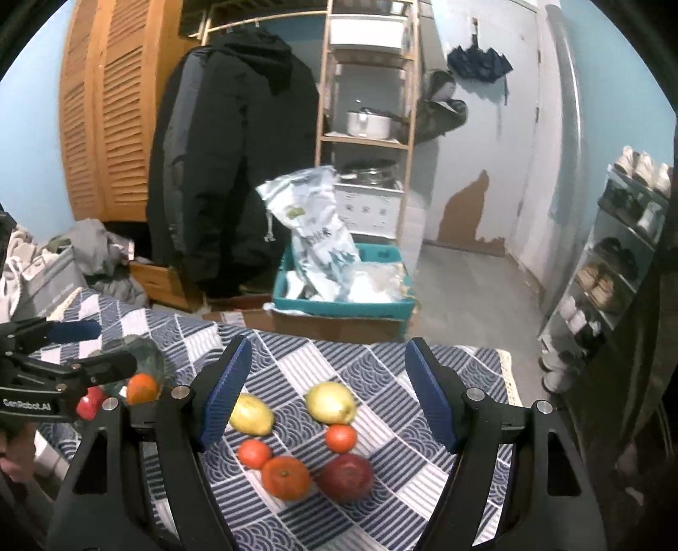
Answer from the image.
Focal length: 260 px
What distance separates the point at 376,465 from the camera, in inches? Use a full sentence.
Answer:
The distance between the lens and the point at 376,465 is 11.7 inches.
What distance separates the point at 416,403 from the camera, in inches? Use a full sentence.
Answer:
The distance between the lens and the point at 416,403 is 15.1 inches.
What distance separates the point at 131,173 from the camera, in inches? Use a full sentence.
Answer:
The distance between the lens and the point at 131,173 is 27.3 inches.
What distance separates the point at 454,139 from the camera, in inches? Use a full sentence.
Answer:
The distance between the lens and the point at 454,139 is 50.8 inches.
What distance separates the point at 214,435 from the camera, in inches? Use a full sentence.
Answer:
The distance between the lens and the point at 214,435 is 2.6 inches.
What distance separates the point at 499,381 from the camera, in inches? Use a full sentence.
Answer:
The distance between the lens and the point at 499,381 is 14.8 inches.
